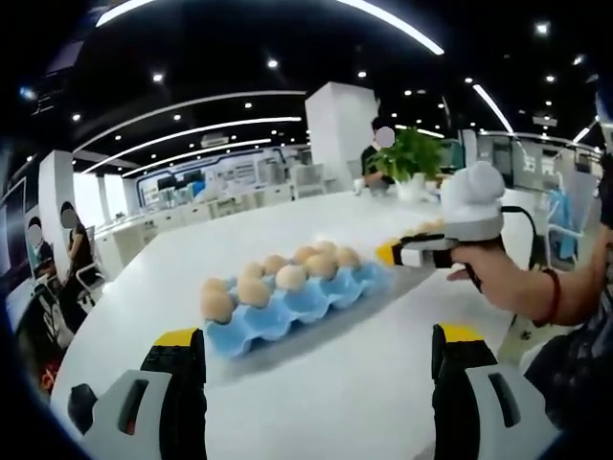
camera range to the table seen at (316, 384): 14 cm
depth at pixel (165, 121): 320 cm
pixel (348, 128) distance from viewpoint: 333 cm
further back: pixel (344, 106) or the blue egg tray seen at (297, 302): pixel (344, 106)
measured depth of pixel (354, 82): 318 cm
